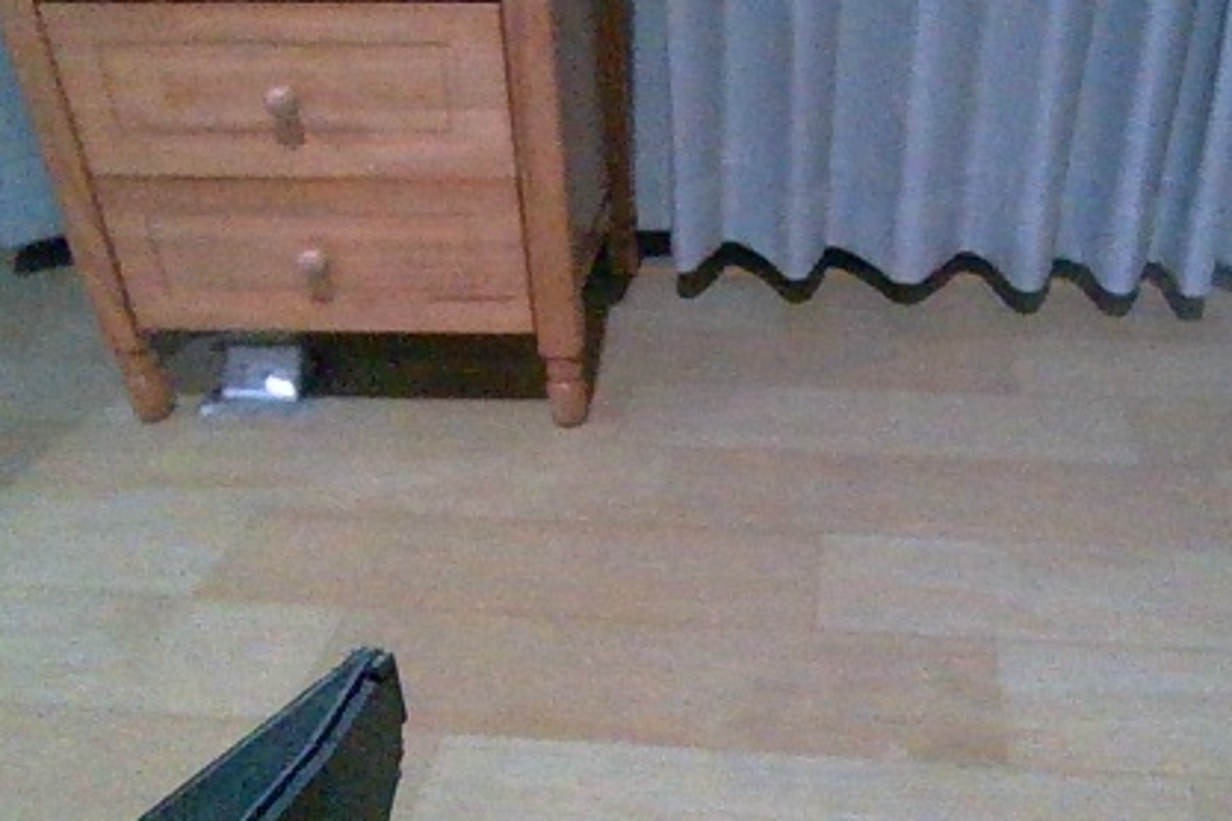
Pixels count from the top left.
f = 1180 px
**In the robot's view, is the drawer at 181,90 wider than 6.2 centimetres? Reply YES or NO.**
YES

**the spot where the nightstand at 326,75 is: what camera-relative move (left/right, up/down, forward/back) gets the drawer at 181,90 there? A rough figure will do.**
right by 12 centimetres, up by 1 centimetre, back by 1 centimetre

